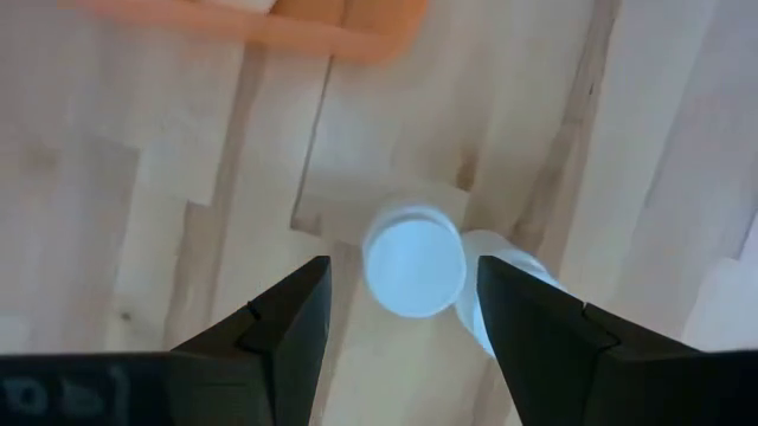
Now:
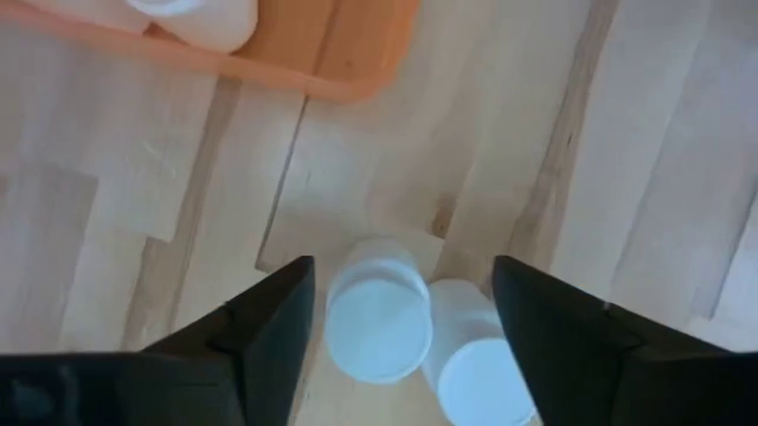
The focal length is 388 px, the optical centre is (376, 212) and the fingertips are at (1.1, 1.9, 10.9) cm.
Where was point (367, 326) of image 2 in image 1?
[404, 265]
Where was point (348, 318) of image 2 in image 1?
[385, 262]
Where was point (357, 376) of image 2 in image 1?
[397, 310]
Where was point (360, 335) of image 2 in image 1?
[398, 274]
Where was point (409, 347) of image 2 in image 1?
[443, 283]
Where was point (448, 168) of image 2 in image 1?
[467, 125]
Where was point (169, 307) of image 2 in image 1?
[212, 267]
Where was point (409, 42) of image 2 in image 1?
out of view
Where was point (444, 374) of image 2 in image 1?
[475, 315]
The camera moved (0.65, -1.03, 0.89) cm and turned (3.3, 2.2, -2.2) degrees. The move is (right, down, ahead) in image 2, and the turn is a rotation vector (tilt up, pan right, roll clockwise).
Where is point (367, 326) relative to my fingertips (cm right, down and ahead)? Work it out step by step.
Same point in image 1: (404, 265)
Lens distortion: small
Without the rotation = (404, 265) rotated by (-3.3, -2.2, 2.2) degrees = (387, 289)
Shift in y = 289 − 326 = -37 px
Pixels from centre = 289 − 212 = 77 px
Depth = (focal length × move down − pixels from centre × move ahead) / shift = (388 × (-1.03) − 77 × 0.89) / (-37) = (-399.64 − 68.53) / (-37) = -468.17 / (-37) = 12.7 cm
Right of the camera = (x − centre x) × depth / focal length = (367 − 376) × 12.7 / 388 = -0.3 cm
Down from the camera = (y − centre y) × depth / focal length = (326 − 212) × 12.7 / 388 = 3.7 cm
Offset = (right, down, depth) − fingertips = (-0.3, 3.7, 12.7) − (1.1, 1.9, 10.9) = (-1.4, 1.8, 1.8) cm
Between the fingers? no
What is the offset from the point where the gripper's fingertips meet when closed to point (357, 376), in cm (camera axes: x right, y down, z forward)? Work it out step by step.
Same point in image 1: (397, 310)
Lens distortion: small
Without the rotation = (397, 310) rotated by (-3.3, -2.2, 2.2) degrees = (378, 334)
Shift in y = 334 − 376 = -42 px
Pixels from centre = 334 − 212 = 122 px
Depth = (focal length × move down − pixels from centre × move ahead) / shift = (388 × (-1.03) − 122 × 0.89) / (-42) = (-399.64 − 108.58) / (-42) = -508.22 / (-42) = 12.1 cm
Right of the camera = (x − centre x) × depth / focal length = (357 − 376) × 12.1 / 388 = -0.6 cm
Down from the camera = (y − centre y) × depth / focal length = (376 − 212) × 12.1 / 388 = 5.1 cm
Offset = (right, down, depth) − fingertips = (-0.6, 5.1, 12.1) − (1.1, 1.9, 10.9) = (-1.7, 3.2, 1.2) cm
Between the fingers? no
